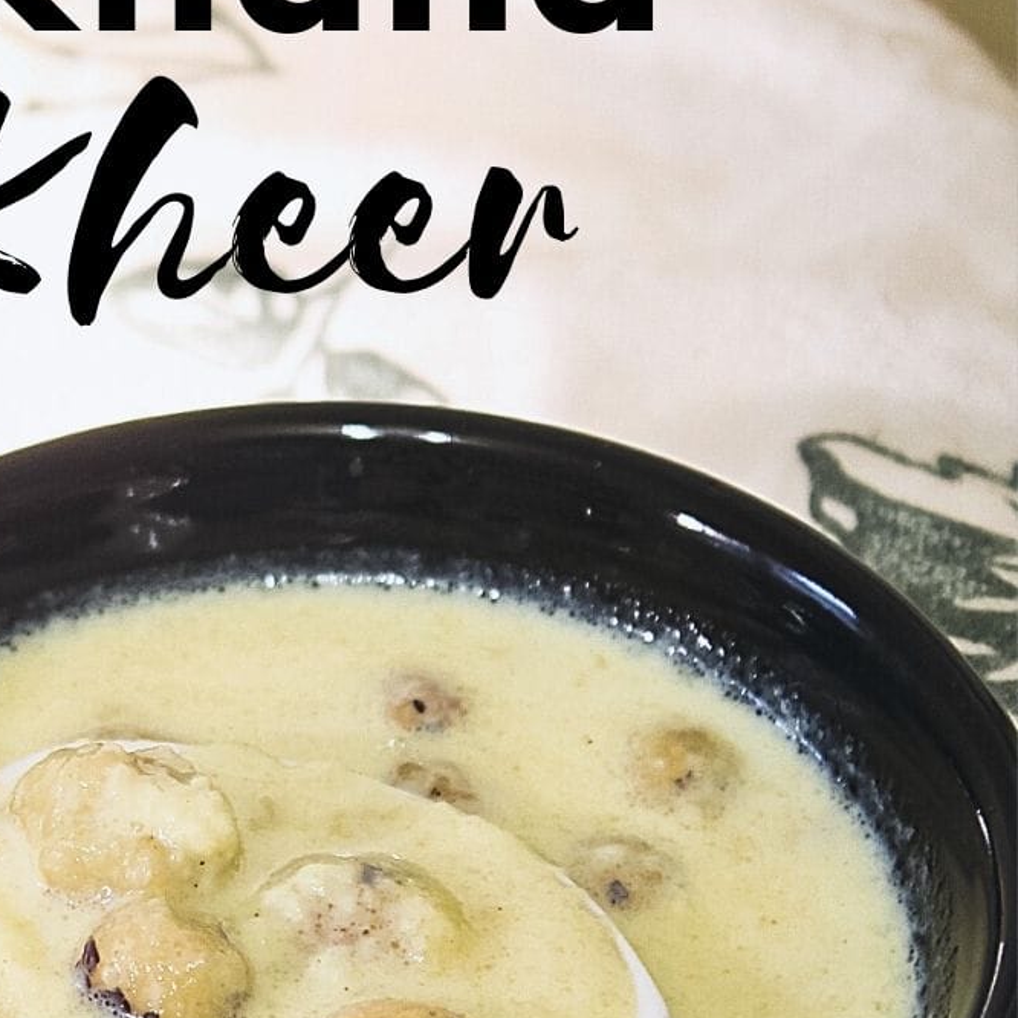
The creamy milk located at 315,951 closer than 70 centimetres to the lens?
a. Yes
b. No
a
Checking: how far is the creamy milk located at 315,951 from the fox nut in milk located at 123,820?
a. 10.4 centimetres
b. 3.6 centimetres
c. 2.1 centimetres
d. 6.1 centimetres
c
What's the z-distance of the fox nut in milk located at 123,820 from the camera?
a. 36.4 centimetres
b. 25.1 centimetres
c. 52.9 centimetres
a
Find the depth of pixel 719,359.
a. 14.9 centimetres
b. 27.1 centimetres
c. 49.1 centimetres
c
Less than 50 centimetres from the camera: is that where pixel 839,852 is?
a. No
b. Yes
b
From the viewpoint of this shot, is pixel 392,774 under 52 centimetres away?
a. Yes
b. No
a
